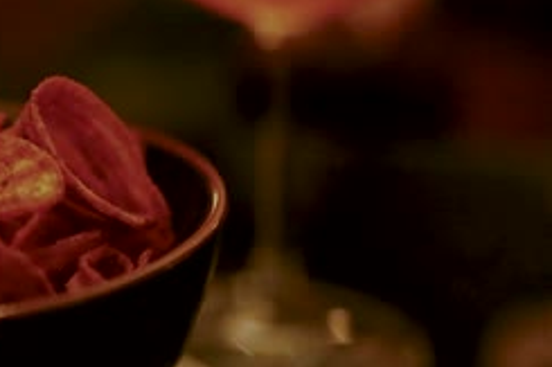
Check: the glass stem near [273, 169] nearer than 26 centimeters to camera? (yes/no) No
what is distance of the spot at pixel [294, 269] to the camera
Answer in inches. Approx. 20.8 inches
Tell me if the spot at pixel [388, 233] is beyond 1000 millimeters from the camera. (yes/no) No
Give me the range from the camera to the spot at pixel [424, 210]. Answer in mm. Approx. 548 millimeters
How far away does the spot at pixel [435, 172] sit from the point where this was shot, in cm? Approx. 57.3 centimeters
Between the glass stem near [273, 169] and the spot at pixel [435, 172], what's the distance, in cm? Approx. 6.2 centimeters
